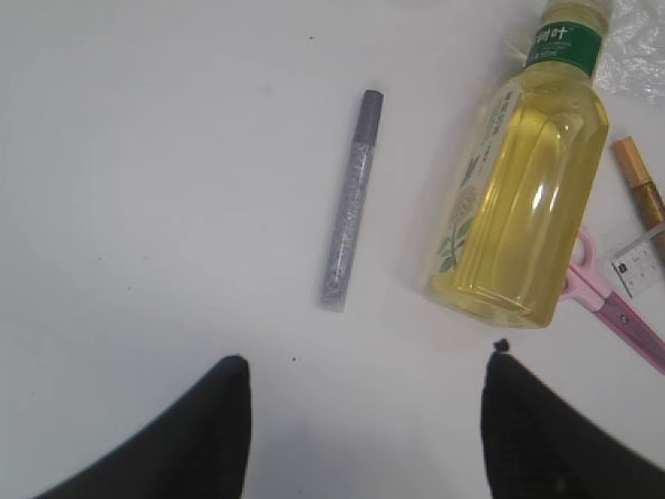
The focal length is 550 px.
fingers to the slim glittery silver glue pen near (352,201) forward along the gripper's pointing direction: 0.195 meters
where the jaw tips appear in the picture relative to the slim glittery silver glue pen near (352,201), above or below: below
